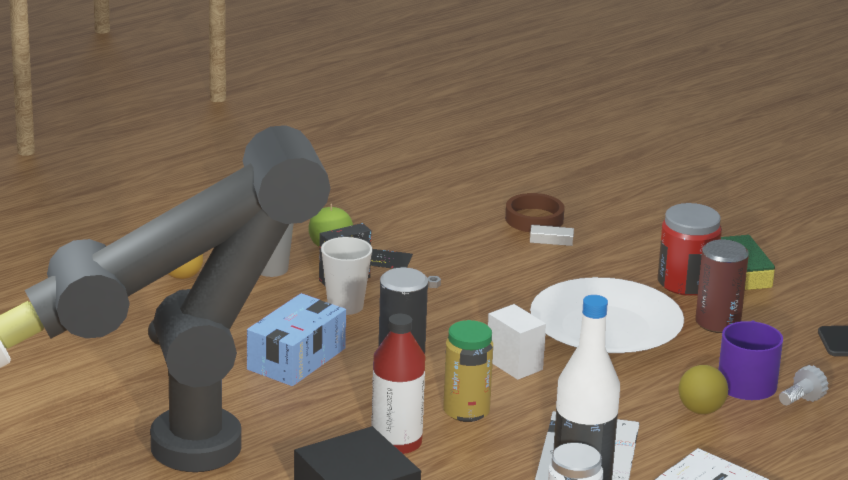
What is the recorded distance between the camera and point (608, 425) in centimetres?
276.8

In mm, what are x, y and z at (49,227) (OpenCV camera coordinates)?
(-577, -19, 3499)

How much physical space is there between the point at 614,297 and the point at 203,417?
0.73 m

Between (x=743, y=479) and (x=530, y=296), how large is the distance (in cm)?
62.2

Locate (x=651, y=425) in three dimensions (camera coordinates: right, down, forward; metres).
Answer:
(0.305, 0.249, 3.044)

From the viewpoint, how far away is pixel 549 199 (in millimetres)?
3594

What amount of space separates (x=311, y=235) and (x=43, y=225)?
421 mm

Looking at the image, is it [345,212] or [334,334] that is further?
[345,212]

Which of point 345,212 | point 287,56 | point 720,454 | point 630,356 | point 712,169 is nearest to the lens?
point 720,454

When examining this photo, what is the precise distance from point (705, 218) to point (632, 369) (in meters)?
0.30

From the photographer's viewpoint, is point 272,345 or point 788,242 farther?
point 788,242

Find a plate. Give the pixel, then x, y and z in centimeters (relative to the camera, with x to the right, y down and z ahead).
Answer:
[626,317], at (29.4, 11.3, 329.7)

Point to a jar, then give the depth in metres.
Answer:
(575, 463), 2.682 metres

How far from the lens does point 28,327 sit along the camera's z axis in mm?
2809

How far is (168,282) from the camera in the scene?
11.005 ft

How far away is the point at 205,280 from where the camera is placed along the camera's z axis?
2829 millimetres

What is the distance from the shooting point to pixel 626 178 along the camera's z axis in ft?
12.21

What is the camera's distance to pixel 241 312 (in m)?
3.28

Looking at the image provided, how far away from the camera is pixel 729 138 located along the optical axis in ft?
12.71
